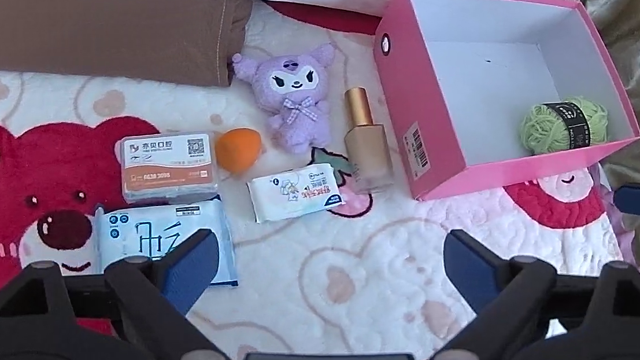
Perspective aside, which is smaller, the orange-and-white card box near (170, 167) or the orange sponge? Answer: The orange sponge
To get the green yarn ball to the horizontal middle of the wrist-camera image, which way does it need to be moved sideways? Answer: Left
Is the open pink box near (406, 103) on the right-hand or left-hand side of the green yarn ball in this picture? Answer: Left
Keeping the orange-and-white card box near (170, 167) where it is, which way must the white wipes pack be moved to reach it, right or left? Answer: Left
